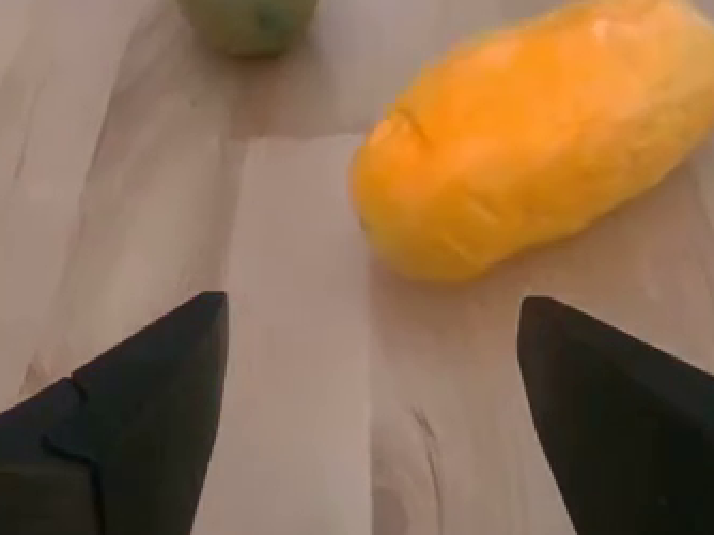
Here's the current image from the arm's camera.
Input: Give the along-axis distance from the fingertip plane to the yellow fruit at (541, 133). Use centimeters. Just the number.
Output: 5.2
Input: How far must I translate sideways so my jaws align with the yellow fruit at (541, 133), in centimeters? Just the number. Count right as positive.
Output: 3.8
